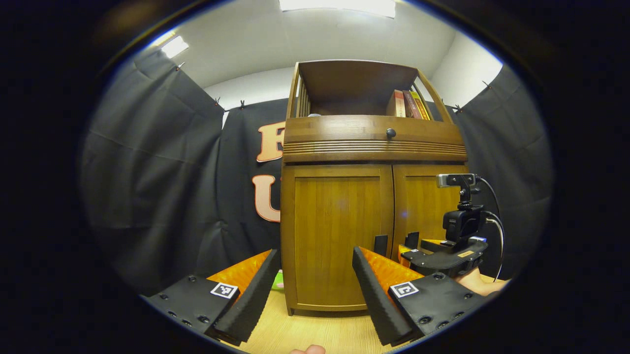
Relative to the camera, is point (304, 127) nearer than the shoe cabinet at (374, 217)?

No.

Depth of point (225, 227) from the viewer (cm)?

Relative to the camera, point (225, 227) sits at a depth of 88.7 centimeters.

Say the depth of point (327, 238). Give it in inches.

Looking through the camera, point (327, 238) is about 14.1 inches away.

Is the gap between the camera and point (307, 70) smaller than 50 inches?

Yes.

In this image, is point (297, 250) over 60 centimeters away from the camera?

No.

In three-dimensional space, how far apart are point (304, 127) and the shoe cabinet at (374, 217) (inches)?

The Euclidean distance from point (304, 127) to the shoe cabinet at (374, 217) measures 12.7 inches.

